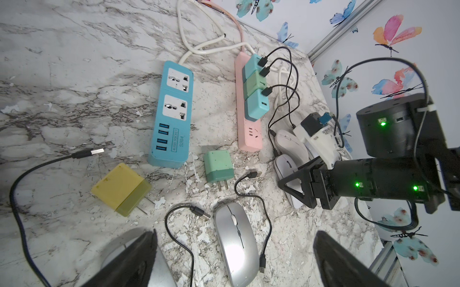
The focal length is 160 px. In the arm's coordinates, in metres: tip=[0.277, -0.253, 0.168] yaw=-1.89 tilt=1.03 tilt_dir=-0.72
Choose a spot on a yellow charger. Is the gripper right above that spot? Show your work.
Yellow charger: at (122, 191)
Spot straight below the gripper: (168, 232)
Gap right in the image ≈ -0.062 m
Gap up in the image ≈ 0.041 m
Image right, in the arm's axes = (cos(yaw), sin(yaw)) = (cos(-1.89), sin(-1.89)) = (-0.314, -0.949)
Image up, in the arm's axes = (-sin(yaw), cos(yaw)) = (0.949, -0.314)
Move = gap right × image right + gap up × image up = -0.062 × (-0.314, -0.949) + 0.041 × (0.949, -0.314) = (0.058, 0.046) m
New position = tip + move = (0.277, -0.253) + (0.058, 0.046) = (0.335, -0.207) m
Length of the move = √(0.058² + 0.046²) = 0.074 m
Lined up (within 0.02 m)? 0.074 ≥ 0.02, so no
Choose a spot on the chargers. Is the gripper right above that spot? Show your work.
Chargers: at (256, 109)
Spot straight below the gripper: (168, 232)
Gap right in the image ≈ 0.111 m
Gap up in the image ≈ 0.187 m
Image right, in the arm's axes = (cos(yaw), sin(yaw)) = (cos(-1.89), sin(-1.89)) = (-0.314, -0.949)
Image up, in the arm's axes = (-sin(yaw), cos(yaw)) = (0.949, -0.314)
Move = gap right × image right + gap up × image up = 0.111 × (-0.314, -0.949) + 0.187 × (0.949, -0.314) = (0.143, -0.164) m
New position = tip + move = (0.277, -0.253) + (0.143, -0.164) = (0.420, -0.417) m
Length of the move = √(0.143² + (-0.164)²) = 0.218 m
Lined up (within 0.02 m)? 0.218 ≥ 0.02, so no
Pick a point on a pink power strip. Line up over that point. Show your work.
Pink power strip: at (250, 139)
Spot straight below the gripper: (168, 232)
Gap right in the image ≈ 0.122 m
Gap up in the image ≈ 0.149 m
Image right, in the arm's axes = (cos(yaw), sin(yaw)) = (cos(-1.89), sin(-1.89)) = (-0.314, -0.949)
Image up, in the arm's axes = (-sin(yaw), cos(yaw)) = (0.949, -0.314)
Move = gap right × image right + gap up × image up = 0.122 × (-0.314, -0.949) + 0.149 × (0.949, -0.314) = (0.103, -0.163) m
New position = tip + move = (0.277, -0.253) + (0.103, -0.163) = (0.380, -0.416) m
Length of the move = √(0.103² + (-0.163)²) = 0.193 m
Lined up before the move (within 0.02 m)? 0.193 ≥ 0.02, so no
